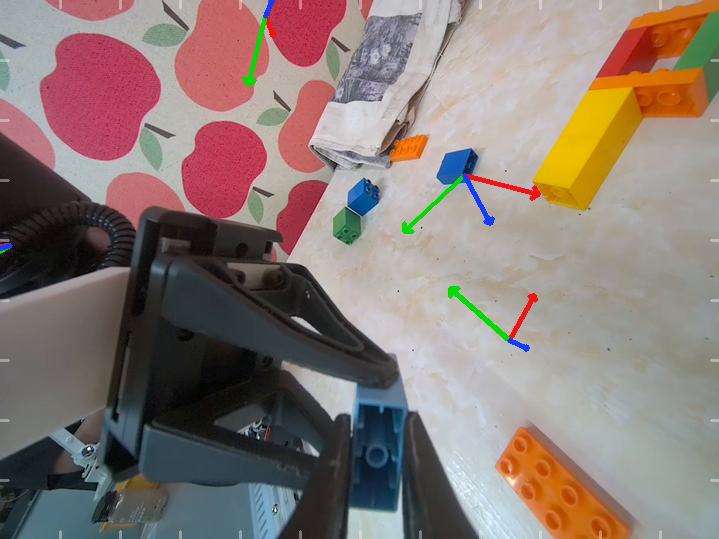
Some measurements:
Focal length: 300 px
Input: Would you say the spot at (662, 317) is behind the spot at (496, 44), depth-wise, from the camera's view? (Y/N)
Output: N.
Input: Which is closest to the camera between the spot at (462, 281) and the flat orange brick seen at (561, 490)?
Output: flat orange brick seen at (561, 490)
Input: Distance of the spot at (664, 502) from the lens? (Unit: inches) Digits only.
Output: 5.8
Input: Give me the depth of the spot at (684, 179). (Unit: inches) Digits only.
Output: 7.3
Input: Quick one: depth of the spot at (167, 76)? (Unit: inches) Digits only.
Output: 21.6
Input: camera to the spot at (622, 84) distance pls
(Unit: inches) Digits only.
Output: 8.1
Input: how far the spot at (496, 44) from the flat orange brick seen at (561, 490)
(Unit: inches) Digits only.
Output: 18.1
